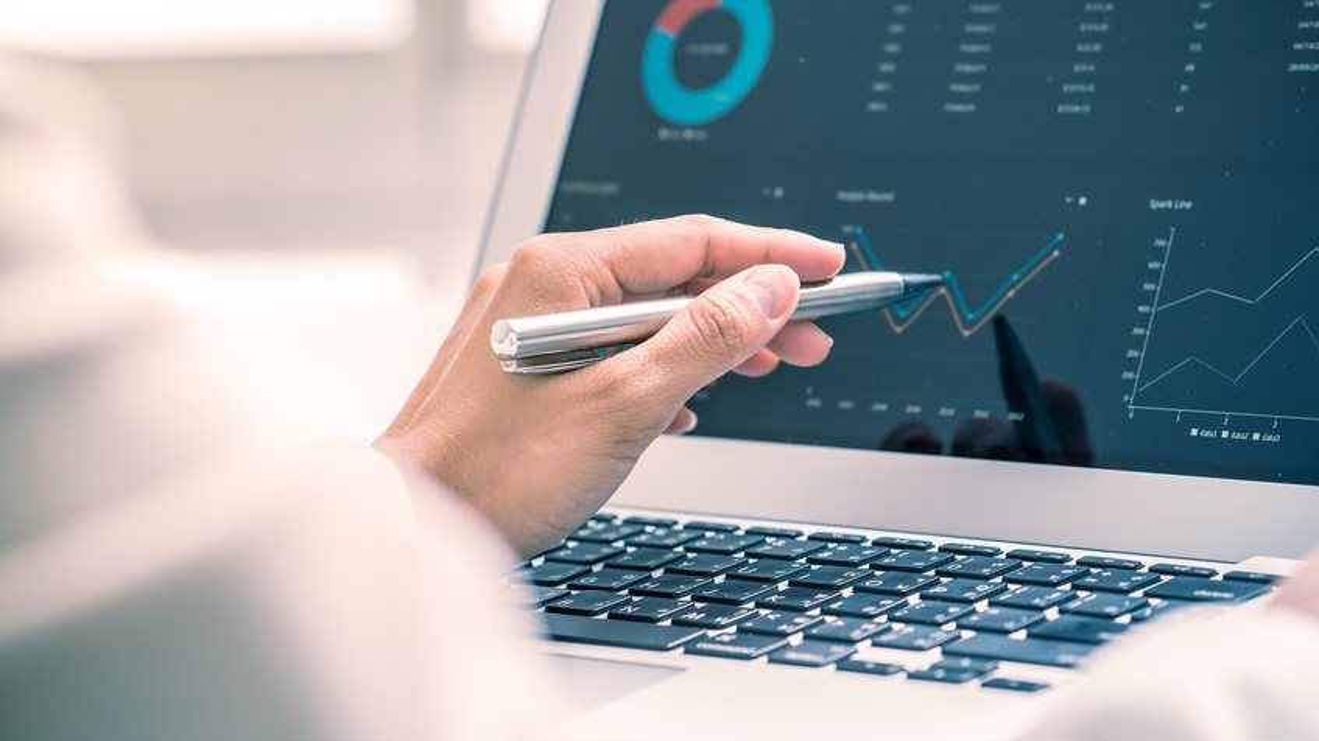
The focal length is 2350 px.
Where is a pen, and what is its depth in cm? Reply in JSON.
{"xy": [648, 319], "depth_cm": 71.8}
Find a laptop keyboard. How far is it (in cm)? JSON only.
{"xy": [855, 600], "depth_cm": 67.7}
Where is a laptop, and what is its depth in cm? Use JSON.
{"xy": [1072, 221], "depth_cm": 77.2}
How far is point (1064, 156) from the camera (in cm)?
78.1
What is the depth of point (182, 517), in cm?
44.7
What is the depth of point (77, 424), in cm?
43.9
